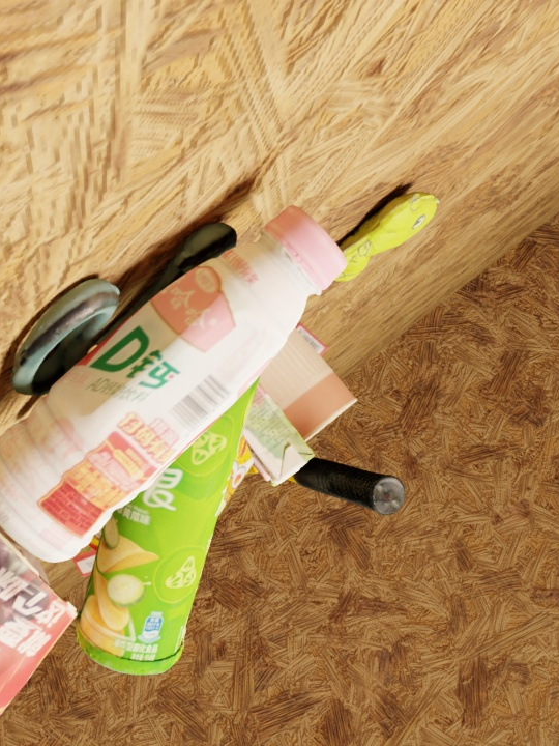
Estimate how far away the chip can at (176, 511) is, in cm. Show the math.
Edge pixels: (250, 387), (142, 675)
Actual size across the line of sight ≈ 18.9 cm
Apparent size = √((250 − 142)² + (675 − 387)²) = 308 px
Focal length ≈ 950 px
Distance from the camera = focal length × actual size / apparent size = 950 × 18.9 / 308 = 58.3 cm
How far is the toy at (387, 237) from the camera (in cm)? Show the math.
Edge pixels: (336, 278), (438, 201)
Actual size across the line of sight ≈ 10.3 cm
Apparent size = √((438 − 336)² + (278 − 201)²) = 128 px
Distance from the camera = focal length × actual size / apparent size = 950 × 10.3 / 128 = 76.4 cm
